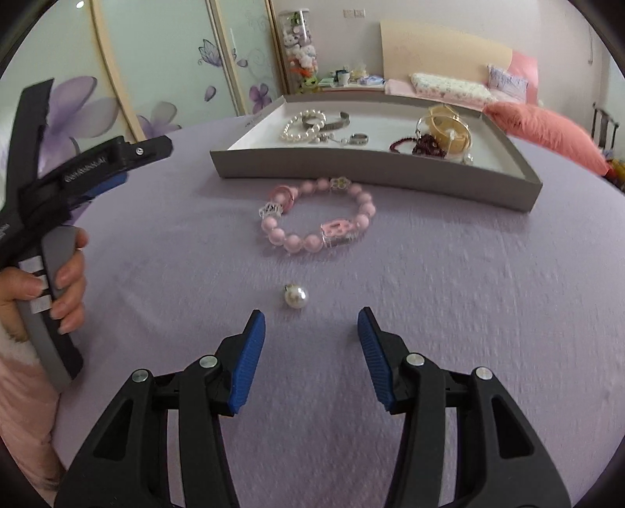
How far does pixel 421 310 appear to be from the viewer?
0.414ft

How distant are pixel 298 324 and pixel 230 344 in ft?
0.168

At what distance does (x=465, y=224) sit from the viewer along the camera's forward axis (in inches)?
6.36

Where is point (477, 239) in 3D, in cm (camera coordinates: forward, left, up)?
(15.1, -12.5, 1.1)

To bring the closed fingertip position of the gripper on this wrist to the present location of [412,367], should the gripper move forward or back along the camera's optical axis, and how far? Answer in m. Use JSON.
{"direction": "back", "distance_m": 0.058}

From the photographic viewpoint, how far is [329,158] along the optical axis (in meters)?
0.192

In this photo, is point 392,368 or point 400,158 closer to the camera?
point 392,368

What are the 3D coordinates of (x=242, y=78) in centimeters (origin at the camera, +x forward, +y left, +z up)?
(123.1, 45.5, 115.7)

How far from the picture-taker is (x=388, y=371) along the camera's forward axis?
0.239 feet

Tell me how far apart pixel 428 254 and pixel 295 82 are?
7.066 feet

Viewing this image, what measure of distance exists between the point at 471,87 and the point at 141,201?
207.8cm

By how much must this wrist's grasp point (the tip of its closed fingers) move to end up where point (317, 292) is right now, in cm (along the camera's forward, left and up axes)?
(1.5, -0.2, 1.3)

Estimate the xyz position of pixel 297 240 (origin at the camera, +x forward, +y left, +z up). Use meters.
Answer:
(0.161, 0.009, 0.009)

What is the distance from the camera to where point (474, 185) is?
0.534 ft

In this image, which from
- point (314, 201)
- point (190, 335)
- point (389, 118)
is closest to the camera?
point (190, 335)

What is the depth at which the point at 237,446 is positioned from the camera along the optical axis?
0.090 m

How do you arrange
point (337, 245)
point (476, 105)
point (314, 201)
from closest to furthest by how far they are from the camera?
1. point (337, 245)
2. point (314, 201)
3. point (476, 105)

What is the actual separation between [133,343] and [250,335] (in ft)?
0.381

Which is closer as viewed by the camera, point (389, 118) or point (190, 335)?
point (190, 335)

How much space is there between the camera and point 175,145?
376mm

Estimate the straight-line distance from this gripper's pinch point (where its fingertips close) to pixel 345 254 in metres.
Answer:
0.052

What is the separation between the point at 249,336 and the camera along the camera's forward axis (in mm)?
95

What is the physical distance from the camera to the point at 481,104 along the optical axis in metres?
1.113

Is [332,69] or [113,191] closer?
[113,191]

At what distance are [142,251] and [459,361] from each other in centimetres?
26.9

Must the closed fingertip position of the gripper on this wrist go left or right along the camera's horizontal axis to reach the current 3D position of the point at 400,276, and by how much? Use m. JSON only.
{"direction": "right", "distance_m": 0.054}

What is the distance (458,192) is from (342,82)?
1.876 metres
